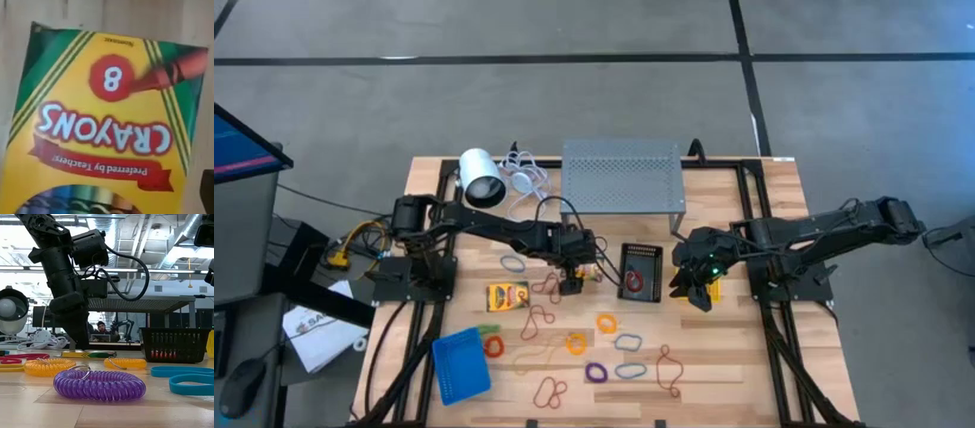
From the camera, how far is the spot at pixel (91, 23)?

About 13.4 cm.

For this image, determine the depth of the spot at pixel (131, 39).

About 12.2 cm.

How far is the yellow crayon box seen at (96, 166) from where the picture was taken?

About 11.6 cm.

I need the actual distance from the spot at pixel (205, 125) to the yellow crayon box seen at (96, 166), not the on-screen one.

About 4.9 cm.

For this image, is the spot at pixel (205, 125) less than 20 cm away from the camera? (Y/N)

Y.

Check whether the distance from the camera to the spot at pixel (75, 24) exceeds 6 cm. (Y/N)

Y.

Let me know the depth of the spot at pixel (71, 34).

About 12.3 cm.

Tell me the distance between the camera and the spot at pixel (93, 40).

About 12.2 cm.

